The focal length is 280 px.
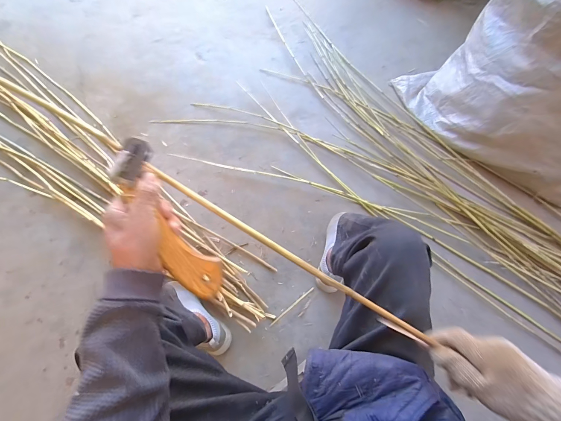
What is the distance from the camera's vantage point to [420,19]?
1.406 metres

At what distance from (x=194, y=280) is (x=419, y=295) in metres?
0.355

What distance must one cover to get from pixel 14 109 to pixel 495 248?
6.450ft

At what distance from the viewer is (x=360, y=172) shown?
3.492ft

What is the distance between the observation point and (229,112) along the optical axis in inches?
47.25

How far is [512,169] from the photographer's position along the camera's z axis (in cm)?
100.7

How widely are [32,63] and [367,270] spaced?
178.7 centimetres

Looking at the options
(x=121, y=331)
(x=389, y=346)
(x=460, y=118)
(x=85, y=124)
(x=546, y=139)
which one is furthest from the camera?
(x=85, y=124)

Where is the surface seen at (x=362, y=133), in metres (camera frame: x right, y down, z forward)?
(0.333, -0.316, 1.130)

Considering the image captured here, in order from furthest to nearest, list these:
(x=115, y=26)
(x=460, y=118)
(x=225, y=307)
(x=115, y=26)
(x=460, y=118)
(x=225, y=307)

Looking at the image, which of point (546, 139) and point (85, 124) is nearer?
point (546, 139)

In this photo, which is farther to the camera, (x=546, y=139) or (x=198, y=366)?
(x=546, y=139)

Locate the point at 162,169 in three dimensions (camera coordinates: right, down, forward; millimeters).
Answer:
(-476, -165, 1120)

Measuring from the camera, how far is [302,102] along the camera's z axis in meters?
1.181

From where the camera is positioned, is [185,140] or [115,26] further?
[115,26]

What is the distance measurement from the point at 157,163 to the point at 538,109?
4.512 feet

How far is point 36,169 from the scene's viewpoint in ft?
3.543

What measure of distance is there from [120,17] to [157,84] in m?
0.567

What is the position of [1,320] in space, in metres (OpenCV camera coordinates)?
(-0.876, 0.345, 0.868)

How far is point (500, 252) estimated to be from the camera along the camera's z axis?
938 millimetres

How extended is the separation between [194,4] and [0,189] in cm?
130.7

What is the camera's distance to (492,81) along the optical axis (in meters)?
0.992

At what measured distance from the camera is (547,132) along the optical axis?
0.892 meters
